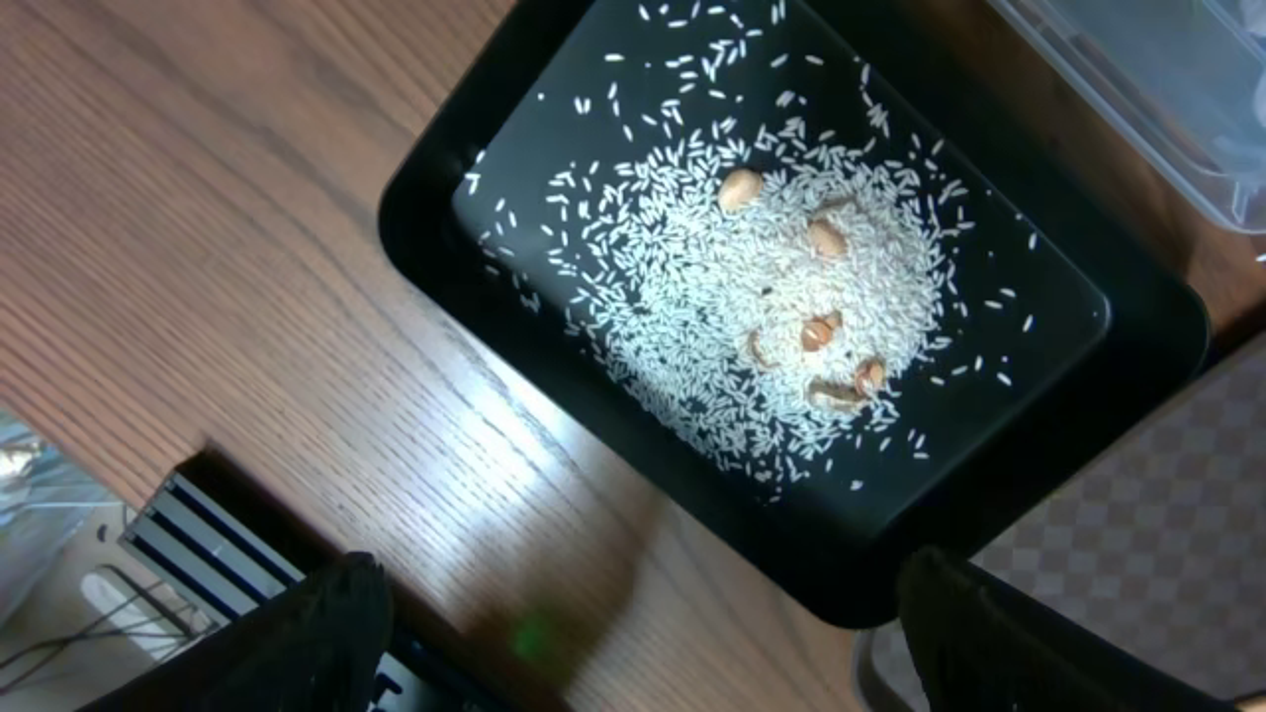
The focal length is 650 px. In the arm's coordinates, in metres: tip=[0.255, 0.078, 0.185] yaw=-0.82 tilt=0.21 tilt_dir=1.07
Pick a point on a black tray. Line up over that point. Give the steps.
Black tray: pixel (1114, 353)
Going straight down, the gripper lands at: (666, 324)
Gap right in the picture ≈ 0.185 m
Gap up in the picture ≈ -0.006 m
Picture right, in the arm's axes = (cos(yaw), sin(yaw)) = (cos(-0.82), sin(-0.82)) = (0.682, -0.731)
Picture up, in the arm's axes = (-sin(yaw), cos(yaw)) = (0.731, 0.682)
Move = gap right × picture right + gap up × picture up = 0.185 × (0.682, -0.731) + (-0.006) × (0.731, 0.682) = (0.122, -0.139) m
New position = tip + move = (0.255, 0.078) + (0.122, -0.139) = (0.377, -0.061) m
Length of the move = √(0.122² + (-0.139)²) = 0.185 m
Lined up already (within 0.02 m)? 0.185 ≥ 0.02, so no
